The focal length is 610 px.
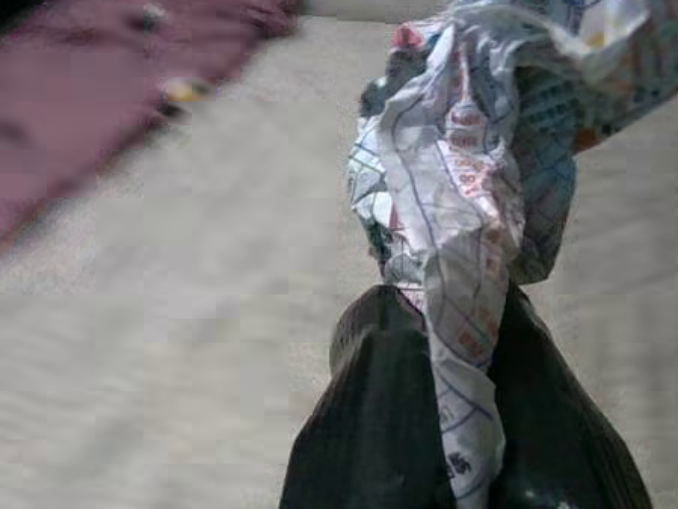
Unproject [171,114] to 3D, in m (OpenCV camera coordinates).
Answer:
(-0.258, -0.216, 0.975)

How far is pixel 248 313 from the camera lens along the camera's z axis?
625 millimetres

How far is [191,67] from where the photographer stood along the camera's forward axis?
1.05 m

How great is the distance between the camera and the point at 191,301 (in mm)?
644

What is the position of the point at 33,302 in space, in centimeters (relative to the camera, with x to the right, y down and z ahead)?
(-31.4, 5.0, 65.9)

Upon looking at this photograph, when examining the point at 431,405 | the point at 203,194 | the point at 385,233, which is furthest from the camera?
the point at 203,194

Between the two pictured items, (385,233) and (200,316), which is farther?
(200,316)

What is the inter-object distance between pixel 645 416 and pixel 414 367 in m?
0.52

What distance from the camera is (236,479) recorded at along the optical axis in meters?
0.48

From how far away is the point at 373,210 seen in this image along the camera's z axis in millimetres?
85

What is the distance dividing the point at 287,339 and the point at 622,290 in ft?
1.15

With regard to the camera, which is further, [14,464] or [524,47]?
[14,464]

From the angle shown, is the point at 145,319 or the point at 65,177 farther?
the point at 65,177

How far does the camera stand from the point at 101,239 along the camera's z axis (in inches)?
29.25

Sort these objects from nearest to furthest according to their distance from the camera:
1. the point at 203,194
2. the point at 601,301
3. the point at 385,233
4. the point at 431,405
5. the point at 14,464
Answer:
the point at 431,405 < the point at 385,233 < the point at 14,464 < the point at 601,301 < the point at 203,194

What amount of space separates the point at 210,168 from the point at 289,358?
0.37 metres

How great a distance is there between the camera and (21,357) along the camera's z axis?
59.9cm

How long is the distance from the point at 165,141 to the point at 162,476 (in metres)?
0.56

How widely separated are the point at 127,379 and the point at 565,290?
437 mm

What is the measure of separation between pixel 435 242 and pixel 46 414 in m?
0.56

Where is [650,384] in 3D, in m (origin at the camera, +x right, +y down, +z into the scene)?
(0.278, 0.116, 0.527)

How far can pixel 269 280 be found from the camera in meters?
0.66

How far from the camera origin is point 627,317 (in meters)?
0.59
